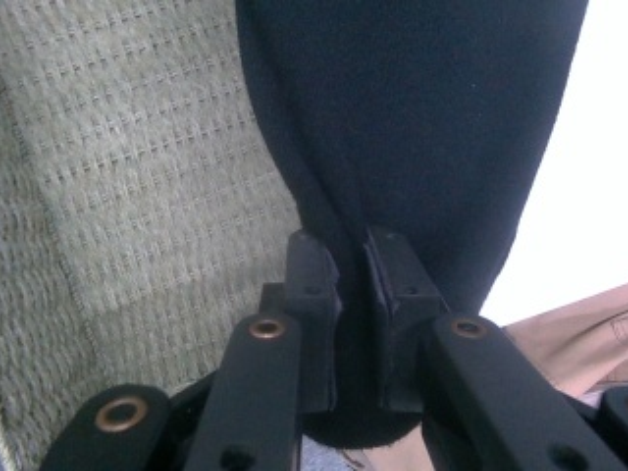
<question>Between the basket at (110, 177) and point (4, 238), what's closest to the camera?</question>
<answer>Point (4, 238)</answer>
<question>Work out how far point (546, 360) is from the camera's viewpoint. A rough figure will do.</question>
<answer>52 cm</answer>
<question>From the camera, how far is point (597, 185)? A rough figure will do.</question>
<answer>37 cm</answer>
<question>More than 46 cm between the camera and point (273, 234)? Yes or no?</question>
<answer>No</answer>
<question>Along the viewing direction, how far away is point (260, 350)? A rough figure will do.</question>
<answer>7 cm</answer>
